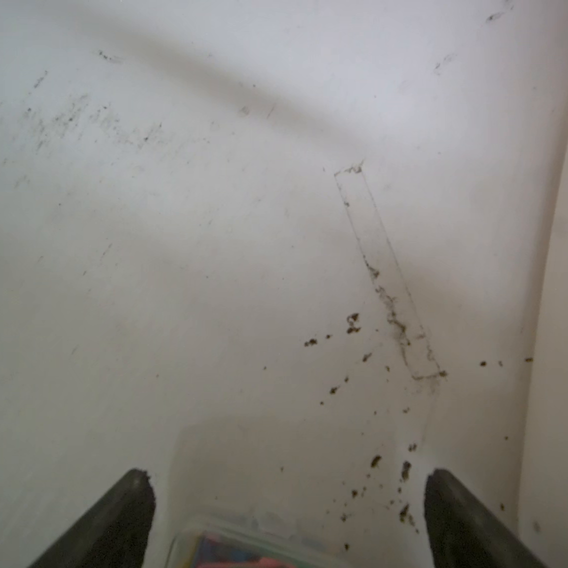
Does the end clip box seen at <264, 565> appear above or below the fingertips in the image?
below
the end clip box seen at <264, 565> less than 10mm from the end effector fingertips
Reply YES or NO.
NO
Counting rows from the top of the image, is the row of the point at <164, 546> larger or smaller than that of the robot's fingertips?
larger
